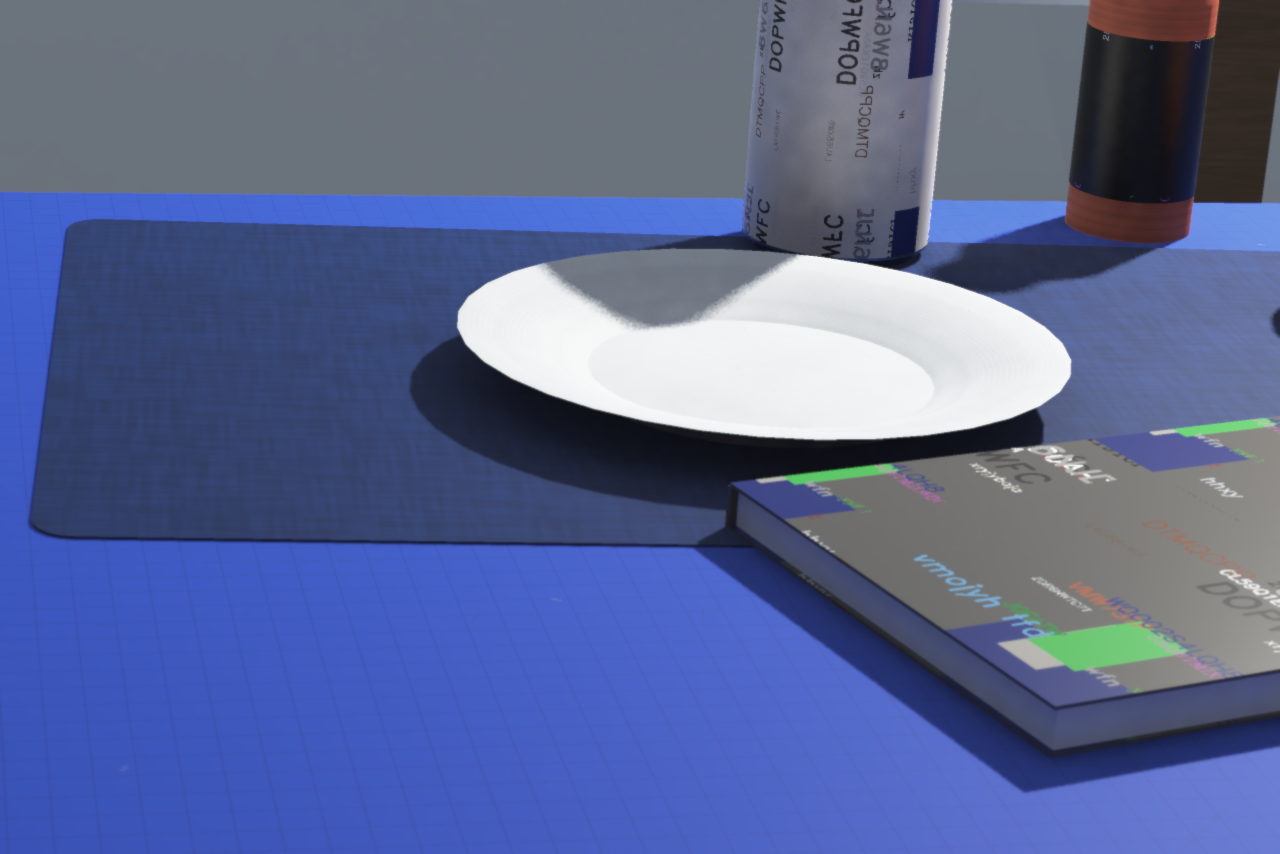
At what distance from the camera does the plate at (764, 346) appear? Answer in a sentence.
The camera is 39.3 in from the plate at (764, 346).
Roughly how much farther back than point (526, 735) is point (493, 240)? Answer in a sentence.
Point (493, 240) sits 15.0 in further back.
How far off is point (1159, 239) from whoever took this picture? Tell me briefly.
Roughly 45.8 in.
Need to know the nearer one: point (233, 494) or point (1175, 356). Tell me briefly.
Point (233, 494), it seems.
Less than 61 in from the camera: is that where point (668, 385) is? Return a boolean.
true
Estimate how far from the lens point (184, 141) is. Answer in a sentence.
Its depth is about 175.1 in.
